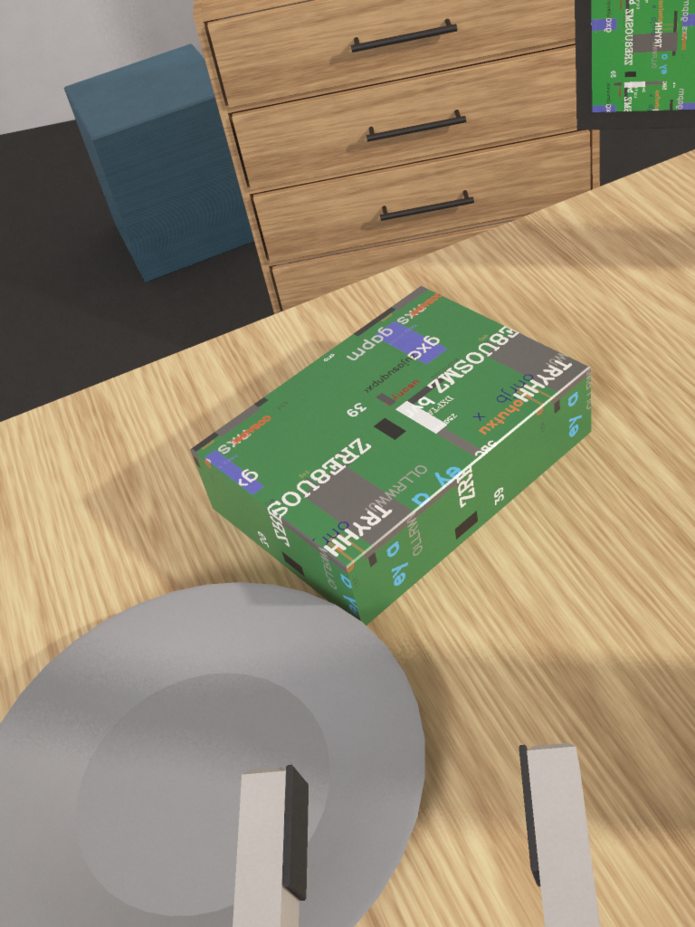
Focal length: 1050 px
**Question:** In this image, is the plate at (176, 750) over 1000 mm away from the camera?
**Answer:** no

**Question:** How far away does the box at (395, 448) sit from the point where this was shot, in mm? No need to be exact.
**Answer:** 540

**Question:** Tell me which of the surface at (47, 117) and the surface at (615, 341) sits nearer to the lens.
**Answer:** surface at (615, 341)

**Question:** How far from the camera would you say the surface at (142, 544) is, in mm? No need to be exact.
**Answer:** 592

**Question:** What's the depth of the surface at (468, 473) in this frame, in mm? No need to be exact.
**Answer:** 524

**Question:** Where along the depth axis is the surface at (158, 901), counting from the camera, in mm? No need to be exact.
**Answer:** 439

